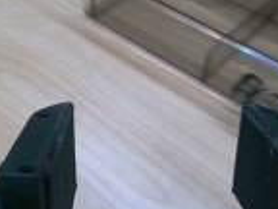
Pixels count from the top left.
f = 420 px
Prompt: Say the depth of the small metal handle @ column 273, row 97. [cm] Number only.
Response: 17.5

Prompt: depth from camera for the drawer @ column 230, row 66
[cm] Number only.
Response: 18.4

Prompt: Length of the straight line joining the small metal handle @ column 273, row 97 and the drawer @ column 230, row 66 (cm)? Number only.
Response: 2.2

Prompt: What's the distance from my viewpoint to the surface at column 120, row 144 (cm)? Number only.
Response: 17.2

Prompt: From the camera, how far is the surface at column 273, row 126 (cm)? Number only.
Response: 9.1

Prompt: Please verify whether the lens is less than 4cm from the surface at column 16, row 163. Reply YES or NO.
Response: NO.

